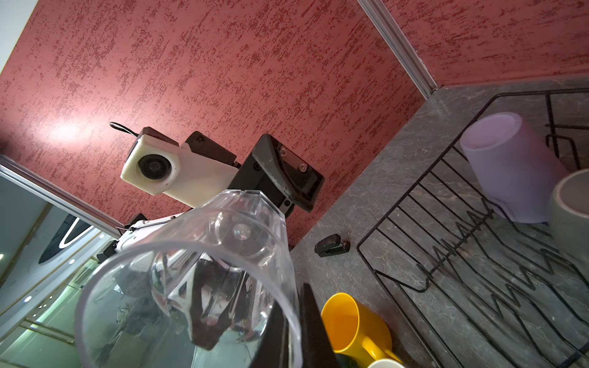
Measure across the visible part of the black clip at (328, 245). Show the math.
Physical span ≈ 9.8 cm
Endpoints: (315, 248), (349, 241)
Apparent span = √((349 - 315)² + (248 - 241)²) = 35 px
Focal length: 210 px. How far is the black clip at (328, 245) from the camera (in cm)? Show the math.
Distance from the camera = focal length · physical span / apparent span = 210 · 9.8 / 35 = 58.8 cm
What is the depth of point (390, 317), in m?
0.370
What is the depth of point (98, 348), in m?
0.078
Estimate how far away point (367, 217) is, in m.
0.561
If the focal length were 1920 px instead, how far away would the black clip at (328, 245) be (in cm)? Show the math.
Distance from the camera = focal length · physical span / apparent span = 1920 · 9.8 / 35 = 537.6 cm
